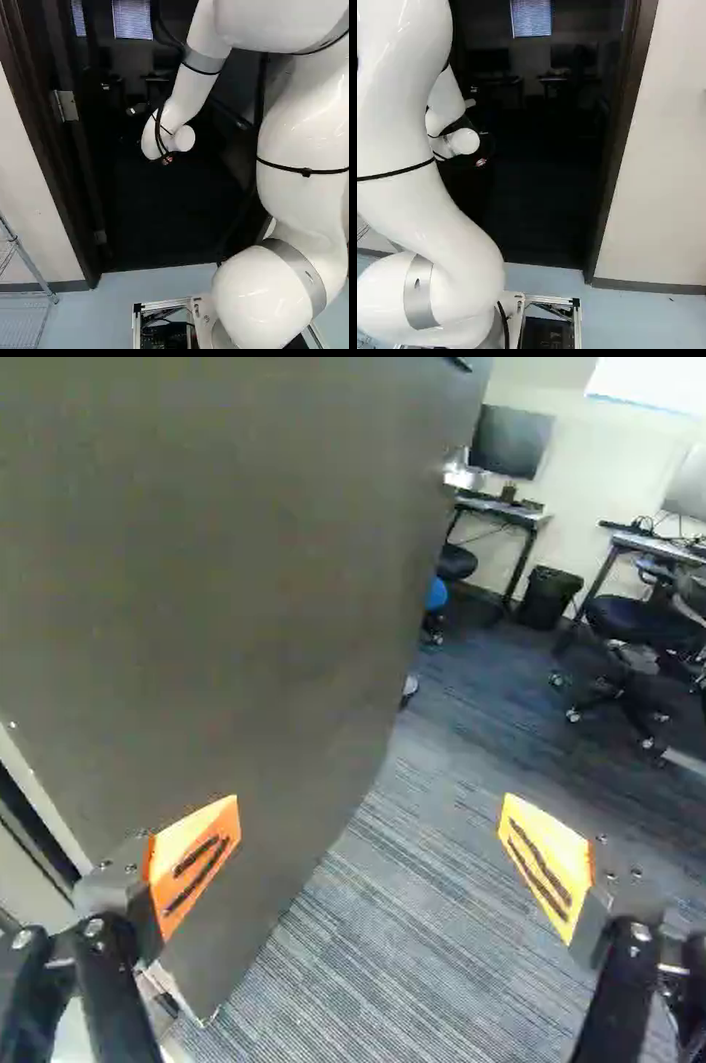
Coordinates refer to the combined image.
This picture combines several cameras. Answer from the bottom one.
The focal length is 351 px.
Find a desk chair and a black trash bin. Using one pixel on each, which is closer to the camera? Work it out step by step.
Desk chair: pixel (649, 621), depth: about 160.0 cm
Black trash bin: pixel (549, 595), depth: about 262.3 cm
Compare the depths: 160.0 < 262.3
Closer: desk chair
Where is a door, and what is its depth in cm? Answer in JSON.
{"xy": [218, 579], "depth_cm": 28.7}
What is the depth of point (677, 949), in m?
0.10
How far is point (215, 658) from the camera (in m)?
0.32
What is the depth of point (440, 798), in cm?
132.5
